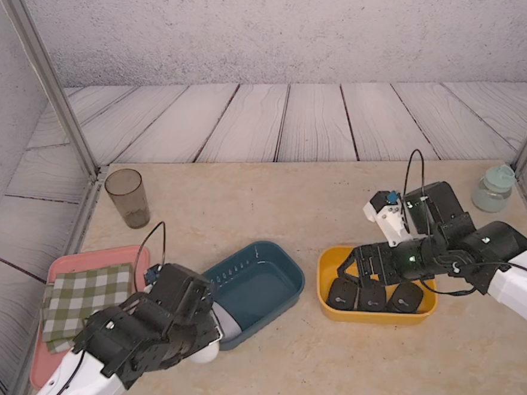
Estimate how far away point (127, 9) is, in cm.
94.7
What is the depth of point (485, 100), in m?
1.122
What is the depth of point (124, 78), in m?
1.072
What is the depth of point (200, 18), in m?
0.964
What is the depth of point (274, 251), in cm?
98.9
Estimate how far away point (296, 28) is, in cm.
98.3
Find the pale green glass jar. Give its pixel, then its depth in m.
(490, 195), 1.091 m
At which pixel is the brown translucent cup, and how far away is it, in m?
(124, 187), 1.020 m
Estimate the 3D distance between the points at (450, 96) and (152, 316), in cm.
89.3
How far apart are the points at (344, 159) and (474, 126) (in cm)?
34.7
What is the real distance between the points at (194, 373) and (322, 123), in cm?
67.0
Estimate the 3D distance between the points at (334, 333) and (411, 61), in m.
0.634
